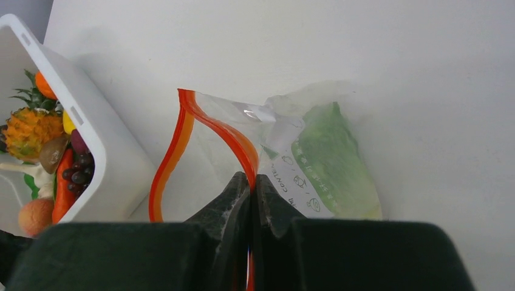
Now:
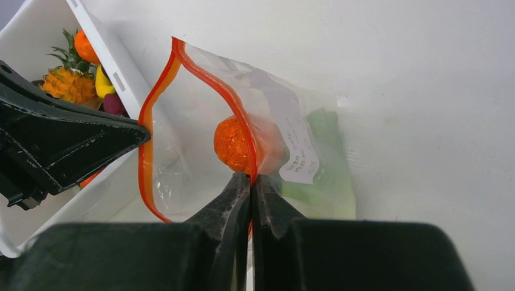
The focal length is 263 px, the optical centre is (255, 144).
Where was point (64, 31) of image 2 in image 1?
[26, 71]
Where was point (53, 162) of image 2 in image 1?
moved
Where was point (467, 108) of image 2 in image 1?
[441, 95]
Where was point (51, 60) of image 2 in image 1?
[14, 101]
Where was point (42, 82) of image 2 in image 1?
[6, 126]
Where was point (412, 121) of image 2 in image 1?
[388, 117]
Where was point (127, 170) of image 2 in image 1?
[96, 207]
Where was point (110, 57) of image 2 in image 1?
[67, 92]
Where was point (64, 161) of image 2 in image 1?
moved
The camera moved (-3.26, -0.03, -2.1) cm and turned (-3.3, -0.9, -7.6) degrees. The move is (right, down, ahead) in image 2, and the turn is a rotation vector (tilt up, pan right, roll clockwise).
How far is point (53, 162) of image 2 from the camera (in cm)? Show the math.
In image 1: it moved, so can't triangulate
Depth ≈ 20.4 cm
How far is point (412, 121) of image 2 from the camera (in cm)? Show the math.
In image 1: (388, 117)
Lens distortion: small
Without the rotation = (388, 117) rotated by (3.3, 0.9, 7.6) degrees = (397, 120)
Disparity in x = 397 − 412 = -15 px
Pixels from centre = 397 − 255 = 142 px
Depth = (focal length × move right − pixels from centre × move ahead) / disparity = (263 × (-3.26) − 142 × (-2.1)) / (-15) = (-857.38 − (-298.2)) / (-15) = -559.18 / (-15) = 37.3 cm
